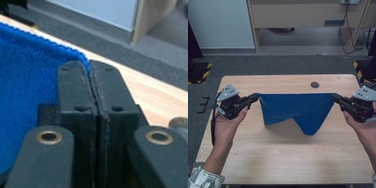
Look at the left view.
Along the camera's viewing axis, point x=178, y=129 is 475 millimetres out.
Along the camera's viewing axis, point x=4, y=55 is 144 millimetres out.
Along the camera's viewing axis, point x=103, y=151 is 79 millimetres out.
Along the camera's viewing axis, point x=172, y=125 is 481 millimetres out.
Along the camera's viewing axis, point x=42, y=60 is 128 millimetres out.
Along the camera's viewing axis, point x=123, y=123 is 77 millimetres out.
